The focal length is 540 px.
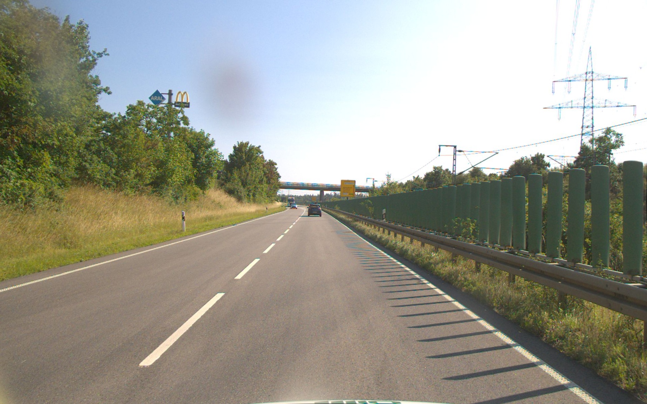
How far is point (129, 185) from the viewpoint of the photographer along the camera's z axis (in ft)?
105

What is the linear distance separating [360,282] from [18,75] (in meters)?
13.7

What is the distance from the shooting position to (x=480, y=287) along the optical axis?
9784 millimetres

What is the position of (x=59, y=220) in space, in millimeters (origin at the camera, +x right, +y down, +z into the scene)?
(-9909, 759, 19984)

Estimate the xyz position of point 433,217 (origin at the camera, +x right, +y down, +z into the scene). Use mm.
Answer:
(3057, 536, 15898)

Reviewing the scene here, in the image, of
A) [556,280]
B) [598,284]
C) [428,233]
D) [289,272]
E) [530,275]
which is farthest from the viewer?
[428,233]

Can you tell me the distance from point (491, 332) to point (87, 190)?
999 inches

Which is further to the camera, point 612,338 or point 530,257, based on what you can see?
point 530,257

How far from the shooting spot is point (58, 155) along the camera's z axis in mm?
22960

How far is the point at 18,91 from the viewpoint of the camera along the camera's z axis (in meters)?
15.0

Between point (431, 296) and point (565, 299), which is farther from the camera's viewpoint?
point (431, 296)

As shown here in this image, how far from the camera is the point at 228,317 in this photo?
753cm

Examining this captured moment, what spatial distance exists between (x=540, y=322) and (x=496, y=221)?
13.3ft

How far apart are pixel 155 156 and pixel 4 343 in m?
33.2

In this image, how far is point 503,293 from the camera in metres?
8.75

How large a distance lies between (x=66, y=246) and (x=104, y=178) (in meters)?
8.71

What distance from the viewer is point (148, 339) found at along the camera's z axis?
622cm

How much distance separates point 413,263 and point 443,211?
1591 millimetres

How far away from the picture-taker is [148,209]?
107 feet

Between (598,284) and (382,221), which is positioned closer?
(598,284)

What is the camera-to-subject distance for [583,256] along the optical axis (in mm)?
7231

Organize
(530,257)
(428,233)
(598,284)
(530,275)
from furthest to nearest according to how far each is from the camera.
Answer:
(428,233) → (530,257) → (530,275) → (598,284)

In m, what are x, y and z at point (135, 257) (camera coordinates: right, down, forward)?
(-5.72, 1.65, 16.10)
